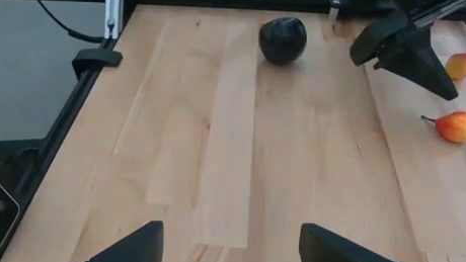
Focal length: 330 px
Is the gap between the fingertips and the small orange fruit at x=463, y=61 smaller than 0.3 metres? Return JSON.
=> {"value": false}
